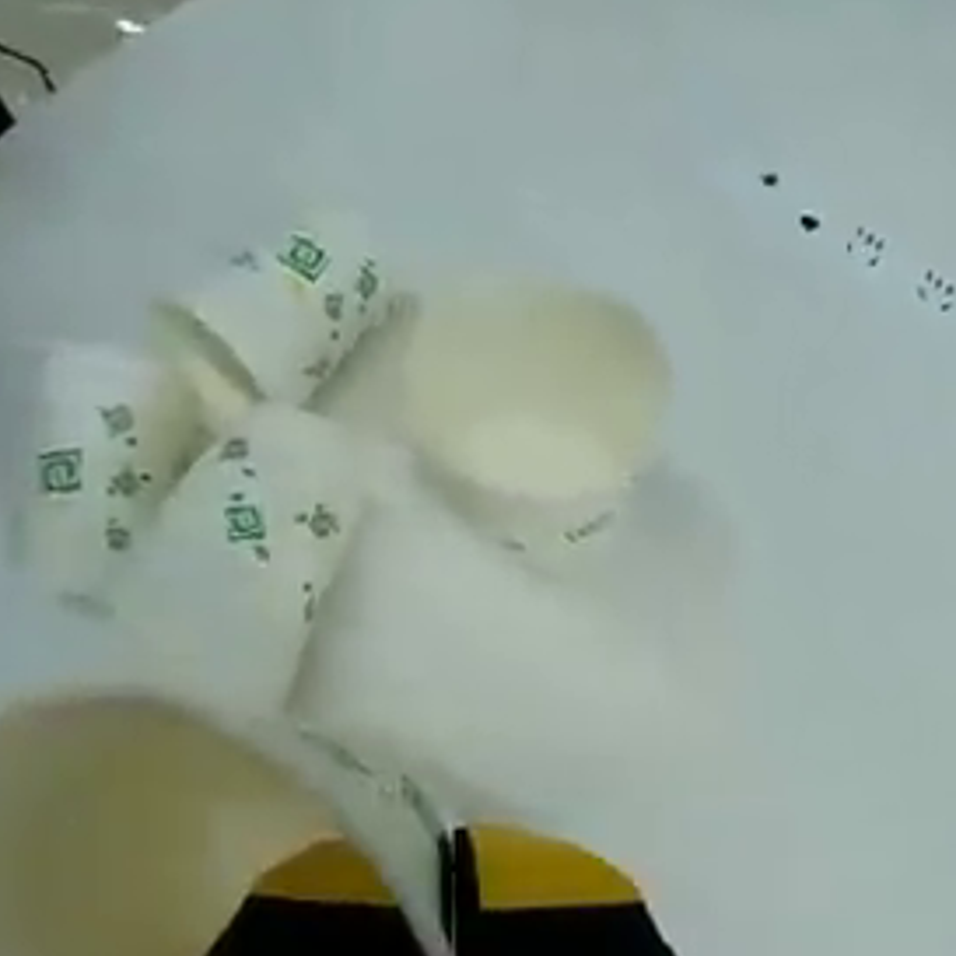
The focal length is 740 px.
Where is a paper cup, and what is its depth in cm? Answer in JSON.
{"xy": [534, 390], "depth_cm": 19.7}
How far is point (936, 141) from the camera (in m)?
0.343
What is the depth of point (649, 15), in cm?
41.3
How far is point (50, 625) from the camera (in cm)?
26.9
